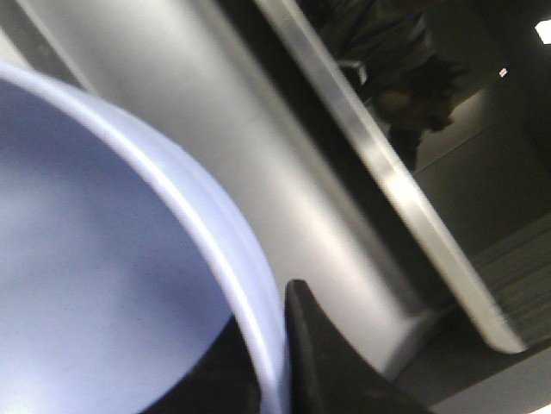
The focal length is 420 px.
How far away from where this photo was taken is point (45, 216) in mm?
154

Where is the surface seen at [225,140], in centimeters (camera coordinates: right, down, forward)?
(-3.3, -3.6, 26.1)

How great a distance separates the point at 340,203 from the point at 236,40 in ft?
0.387

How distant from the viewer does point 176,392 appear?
0.219ft

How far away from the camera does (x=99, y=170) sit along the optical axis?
0.452ft

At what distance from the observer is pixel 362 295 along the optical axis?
0.941 ft

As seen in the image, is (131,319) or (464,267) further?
(464,267)

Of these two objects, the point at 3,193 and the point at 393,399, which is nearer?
the point at 393,399

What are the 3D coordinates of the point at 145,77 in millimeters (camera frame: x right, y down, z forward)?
(-79, -72, 252)

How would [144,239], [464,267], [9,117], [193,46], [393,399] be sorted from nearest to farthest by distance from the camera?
[393,399] → [9,117] → [144,239] → [464,267] → [193,46]

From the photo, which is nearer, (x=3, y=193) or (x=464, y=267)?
(x=3, y=193)

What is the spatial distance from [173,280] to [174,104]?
0.465 feet

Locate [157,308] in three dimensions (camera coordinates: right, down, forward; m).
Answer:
(-0.043, 0.039, 0.149)

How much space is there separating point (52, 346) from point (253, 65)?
0.177 metres

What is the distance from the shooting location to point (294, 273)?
28.4cm

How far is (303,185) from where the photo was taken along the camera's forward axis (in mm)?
269

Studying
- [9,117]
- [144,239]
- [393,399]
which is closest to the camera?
[393,399]

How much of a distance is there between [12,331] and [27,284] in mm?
18

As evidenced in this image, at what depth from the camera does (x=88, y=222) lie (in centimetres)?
15.2

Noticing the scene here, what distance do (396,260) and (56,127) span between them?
8.68 inches

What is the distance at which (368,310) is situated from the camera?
0.289 metres

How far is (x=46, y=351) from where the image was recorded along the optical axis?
0.158 meters
